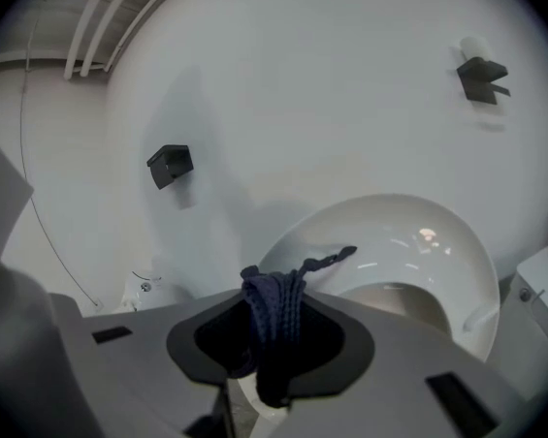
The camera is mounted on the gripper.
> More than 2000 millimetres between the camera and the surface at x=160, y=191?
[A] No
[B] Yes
A
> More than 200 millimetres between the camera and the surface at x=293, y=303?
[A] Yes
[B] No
B
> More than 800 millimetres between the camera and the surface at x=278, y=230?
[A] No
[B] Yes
A
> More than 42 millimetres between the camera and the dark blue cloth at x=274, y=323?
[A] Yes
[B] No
A
